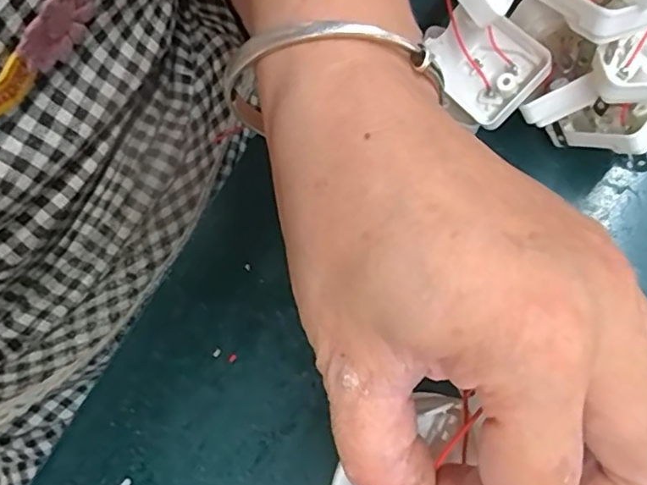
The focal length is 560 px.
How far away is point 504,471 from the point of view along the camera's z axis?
0.384ft

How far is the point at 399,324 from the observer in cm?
11.9

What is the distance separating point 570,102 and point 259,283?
15.6 cm

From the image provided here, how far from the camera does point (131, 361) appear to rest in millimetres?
255

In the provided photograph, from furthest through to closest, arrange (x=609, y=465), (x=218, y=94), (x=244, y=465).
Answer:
1. (x=218, y=94)
2. (x=244, y=465)
3. (x=609, y=465)

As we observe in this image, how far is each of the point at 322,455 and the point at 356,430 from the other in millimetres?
109

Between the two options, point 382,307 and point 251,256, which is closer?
point 382,307

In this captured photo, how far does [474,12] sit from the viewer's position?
8.23 inches

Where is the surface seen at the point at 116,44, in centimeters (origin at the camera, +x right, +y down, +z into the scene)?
(-8.5, -8.2, 24.3)

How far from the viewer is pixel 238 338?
0.833 ft

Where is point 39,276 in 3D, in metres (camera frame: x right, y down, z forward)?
(-0.136, 0.016, 0.291)

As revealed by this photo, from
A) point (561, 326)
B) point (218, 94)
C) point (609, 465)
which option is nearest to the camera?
point (561, 326)

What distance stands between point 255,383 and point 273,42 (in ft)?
0.494

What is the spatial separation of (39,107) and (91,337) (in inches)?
5.17

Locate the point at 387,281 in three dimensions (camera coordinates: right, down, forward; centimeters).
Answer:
(1.3, 0.8, 11.7)

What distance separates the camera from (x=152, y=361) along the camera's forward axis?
0.834ft

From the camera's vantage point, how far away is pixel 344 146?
0.420ft

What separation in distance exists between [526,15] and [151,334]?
211mm

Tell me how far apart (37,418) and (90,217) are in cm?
13.0

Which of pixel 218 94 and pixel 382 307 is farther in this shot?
pixel 218 94

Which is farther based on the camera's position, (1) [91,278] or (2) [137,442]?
(1) [91,278]

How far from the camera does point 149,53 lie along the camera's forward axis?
0.844ft

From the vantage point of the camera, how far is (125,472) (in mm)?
244
